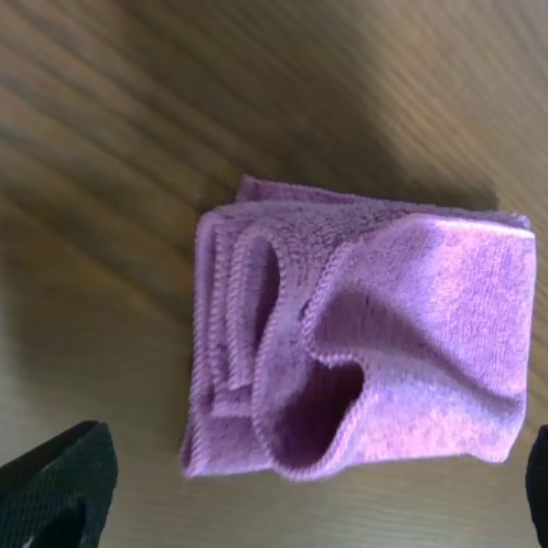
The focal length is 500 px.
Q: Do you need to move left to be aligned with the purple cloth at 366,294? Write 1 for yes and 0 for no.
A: 0
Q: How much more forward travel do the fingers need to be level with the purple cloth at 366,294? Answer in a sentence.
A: Along where the gripper points, the separation between its tips and the purple cloth at 366,294 is 80 mm.
